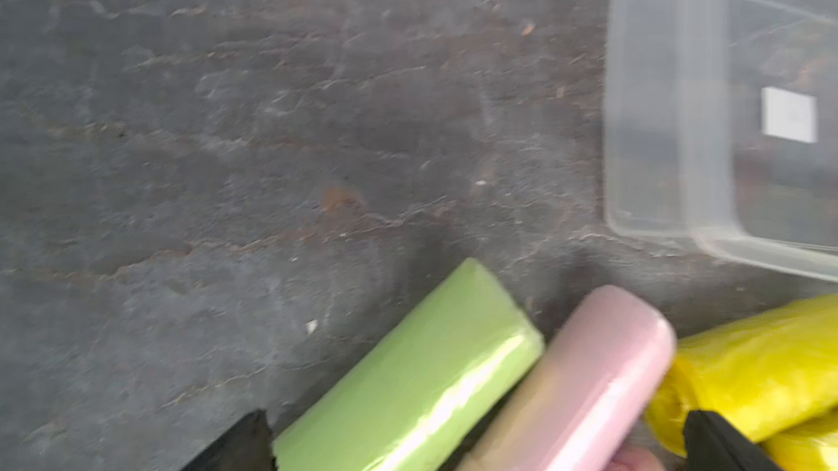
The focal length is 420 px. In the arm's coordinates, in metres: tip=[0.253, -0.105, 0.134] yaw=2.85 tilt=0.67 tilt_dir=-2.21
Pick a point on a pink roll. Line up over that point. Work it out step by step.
Pink roll: at (549, 422)
Going straight down, the gripper lands at: (421, 362)
Error right in the picture ≈ 0.057 m
Error up in the picture ≈ -0.026 m
Picture right, in the arm's axes = (cos(yaw), sin(yaw)) = (cos(2.85), sin(2.85)) = (-0.958, 0.287)
Picture up, in the arm's axes = (-sin(yaw), cos(yaw)) = (-0.287, -0.958)
Move = error right * picture right + error up * picture up = 0.057 * (-0.958, 0.287) + (-0.026) * (-0.287, -0.958) = (-0.047, 0.041) m
Target = tip + move = (0.253, -0.105) + (-0.047, 0.041) = (0.206, -0.064) m
Length of the move = sqrt((-0.047)^2 + 0.041^2) = 0.062 m
Lined up already (within 0.02 m)? 0.062 >= 0.02, so no
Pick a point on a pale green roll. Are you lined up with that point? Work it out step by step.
Pale green roll: at (400, 418)
Going straight down, the gripper lands at: (421, 362)
Error right in the picture ≈ -0.008 m
Error up in the picture ≈ -0.020 m
Picture right, in the arm's axes = (cos(yaw), sin(yaw)) = (cos(2.85), sin(2.85)) = (-0.958, 0.287)
Picture up, in the arm's axes = (-sin(yaw), cos(yaw)) = (-0.287, -0.958)
Move = error right * picture right + error up * picture up = -0.008 * (-0.958, 0.287) + (-0.020) * (-0.287, -0.958) = (0.013, 0.017) m
Target = tip + move = (0.253, -0.105) + (0.013, 0.017) = (0.266, -0.088) m
Length of the move = sqrt(0.013^2 + 0.017^2) = 0.021 m
Lined up (within 0.02 m)? 0.021 >= 0.02, so no
